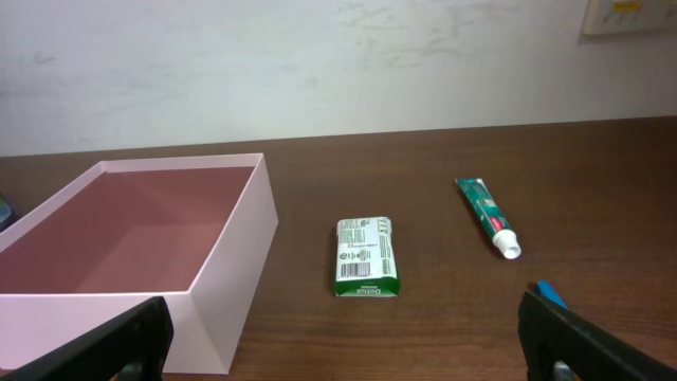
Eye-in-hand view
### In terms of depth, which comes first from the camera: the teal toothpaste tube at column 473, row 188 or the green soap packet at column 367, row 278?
The green soap packet

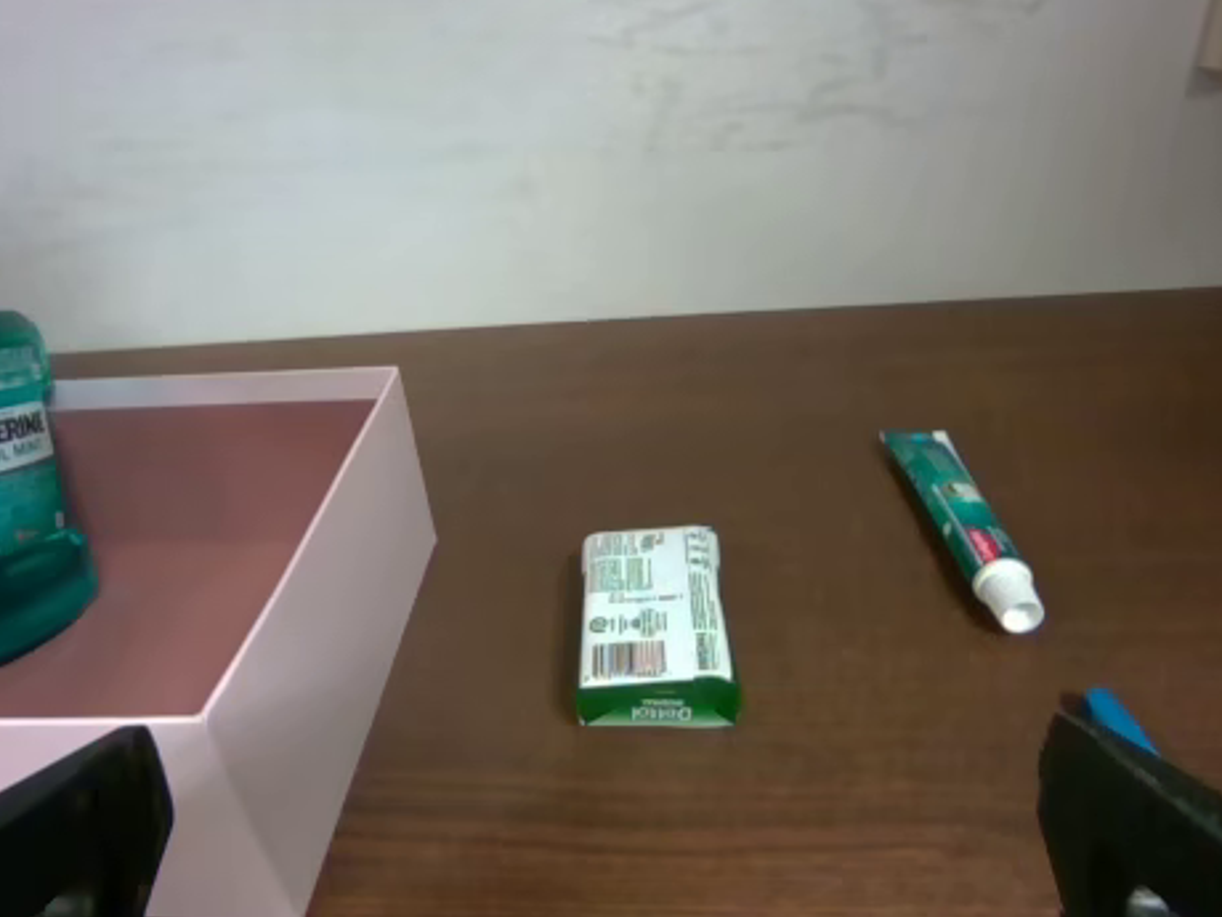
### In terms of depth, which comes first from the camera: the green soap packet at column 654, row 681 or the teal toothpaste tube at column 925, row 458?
The green soap packet

